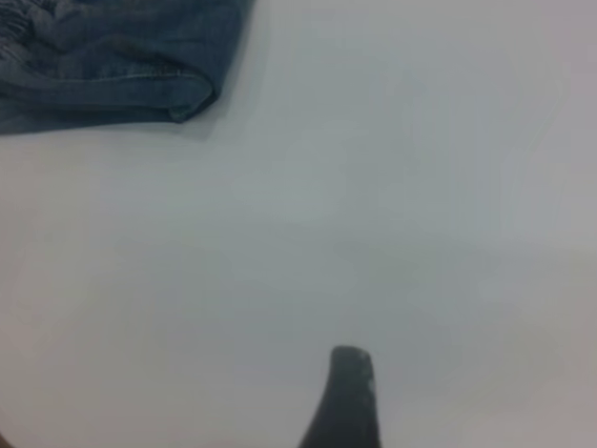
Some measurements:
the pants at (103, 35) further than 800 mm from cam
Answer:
no
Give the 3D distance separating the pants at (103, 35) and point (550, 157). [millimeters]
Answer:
384
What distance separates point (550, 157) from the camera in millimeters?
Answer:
517
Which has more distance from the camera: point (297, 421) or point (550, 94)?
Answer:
point (550, 94)
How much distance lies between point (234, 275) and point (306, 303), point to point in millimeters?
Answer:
57
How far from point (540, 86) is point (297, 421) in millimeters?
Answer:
356
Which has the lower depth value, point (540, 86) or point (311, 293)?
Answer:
point (311, 293)
